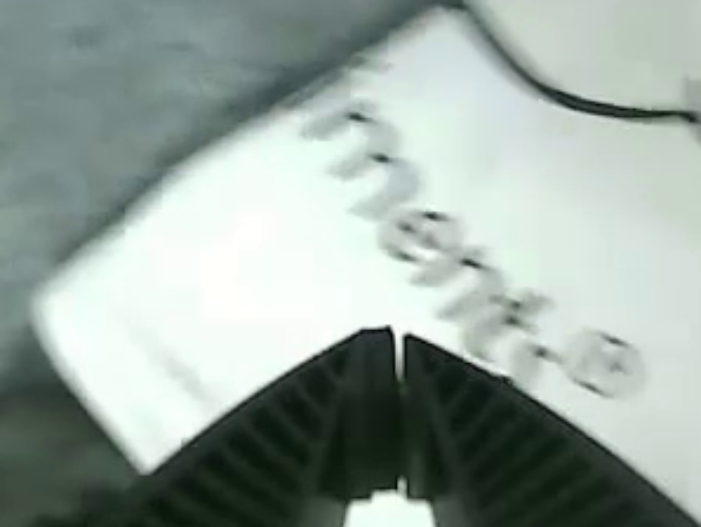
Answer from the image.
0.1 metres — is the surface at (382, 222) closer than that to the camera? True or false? False.
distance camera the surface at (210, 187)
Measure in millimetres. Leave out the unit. 216
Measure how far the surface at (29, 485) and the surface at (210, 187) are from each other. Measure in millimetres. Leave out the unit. 69
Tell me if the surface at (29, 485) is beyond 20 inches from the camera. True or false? False.
